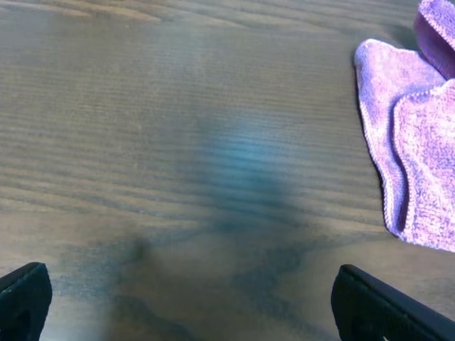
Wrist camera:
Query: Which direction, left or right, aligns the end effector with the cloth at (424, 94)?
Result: For the cloth at (424, 94), it's right.
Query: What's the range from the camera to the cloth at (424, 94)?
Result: Somewhere near 23.3 cm.
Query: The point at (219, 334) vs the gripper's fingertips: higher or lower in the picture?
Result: The point at (219, 334) is lower in the picture.
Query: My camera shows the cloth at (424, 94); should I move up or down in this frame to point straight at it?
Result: Up.
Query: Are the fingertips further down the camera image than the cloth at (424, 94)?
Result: Yes.
